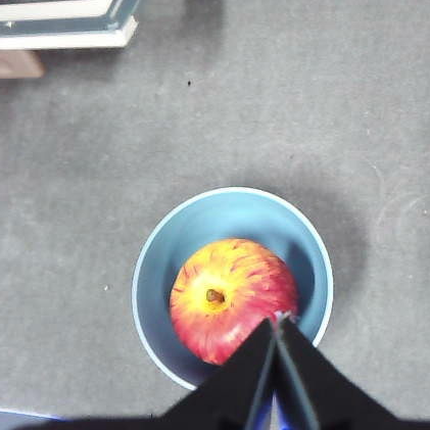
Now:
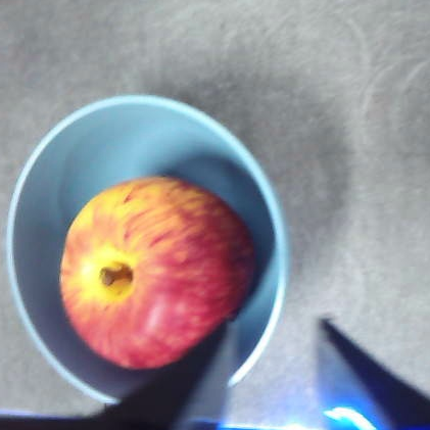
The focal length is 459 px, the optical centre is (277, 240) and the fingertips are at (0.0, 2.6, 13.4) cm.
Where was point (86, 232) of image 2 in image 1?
[202, 264]
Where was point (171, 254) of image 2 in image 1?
[259, 284]
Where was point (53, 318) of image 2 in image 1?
[156, 330]
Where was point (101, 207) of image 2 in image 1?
[217, 250]
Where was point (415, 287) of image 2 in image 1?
[404, 342]
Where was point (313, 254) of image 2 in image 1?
[335, 311]
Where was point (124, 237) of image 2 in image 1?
[230, 270]
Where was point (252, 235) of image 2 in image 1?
[296, 290]
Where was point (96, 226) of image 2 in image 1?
[211, 261]
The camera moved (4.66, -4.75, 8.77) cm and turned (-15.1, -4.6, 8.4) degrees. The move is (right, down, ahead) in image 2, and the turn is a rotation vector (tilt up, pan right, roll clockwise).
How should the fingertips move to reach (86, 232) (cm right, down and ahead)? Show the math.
In image 1: (202, 264)
Lens distortion: small
Without the rotation = (202, 264) rotated by (15.1, 4.6, -8.4) degrees = (234, 151)
Disparity in x = 234 - 86 = 148 px
Pixels from centre = 234 - 277 = -43 px
Depth = (focal length × move right - pixels from centre × move ahead) / disparity = (459 × 4.66 - (-43) × 8.77) / 148 = (2138.94 - (-377.11)) / 148 = 2516.05 / 148 = 17.0 cm
Right of the camera = (x - centre x) × depth / focal length = (86 - 277) × 17.0 / 459 = -7.1 cm
Down from the camera = (y - centre y) × depth / focal length = (232 - 240) × 17.0 / 459 = -0.3 cm
From the fingertips = (right, down, depth) - fingertips = (-7.1, -0.3, 17.0) - (0.0, 2.6, 13.4) = (-7.1, -2.9, 3.6) cm
Would closing now pinch that exact spot? no
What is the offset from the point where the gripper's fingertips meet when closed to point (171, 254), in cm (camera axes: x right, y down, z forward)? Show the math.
In image 1: (259, 284)
Lens distortion: small
Without the rotation = (259, 284) rotated by (15.1, 4.6, -8.4) degrees = (294, 162)
Disparity in x = 294 - 171 = 123 px
Pixels from centre = 294 - 277 = 17 px
Depth = (focal length × move right - pixels from centre × move ahead) / disparity = (459 × 4.66 - 17 × 8.77) / 123 = (2138.94 - 149.09) / 123 = 1989.85 / 123 = 16.2 cm
Right of the camera = (x - centre x) × depth / focal length = (171 - 277) × 16.2 / 459 = -3.7 cm
Down from the camera = (y - centre y) × depth / focal length = (254 - 240) × 16.2 / 459 = 0.5 cm
From the fingertips = (right, down, depth) - fingertips = (-3.7, 0.5, 16.2) - (0.0, 2.6, 13.4) = (-3.7, -2.1, 2.8) cm
Would closing now pinch that exact spot? no
